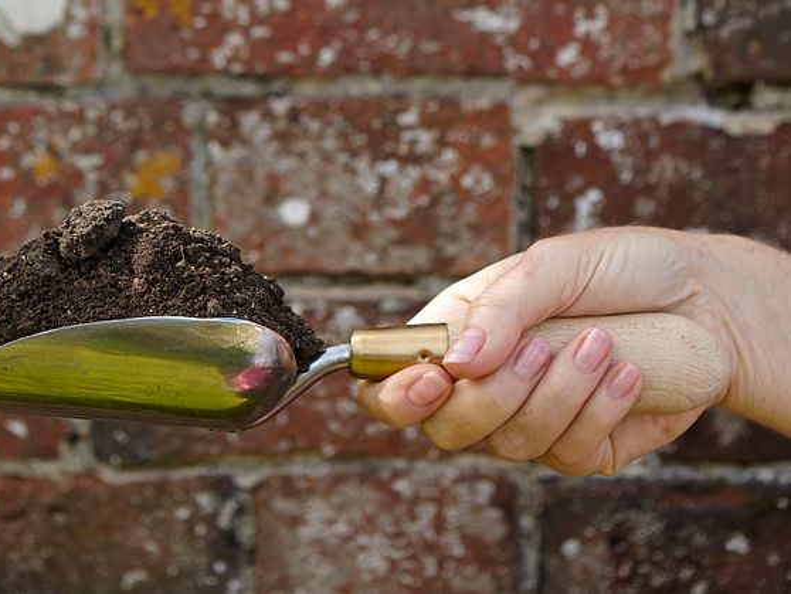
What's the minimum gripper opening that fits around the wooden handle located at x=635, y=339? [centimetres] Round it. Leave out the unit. 4
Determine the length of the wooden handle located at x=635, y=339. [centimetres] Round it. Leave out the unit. 13
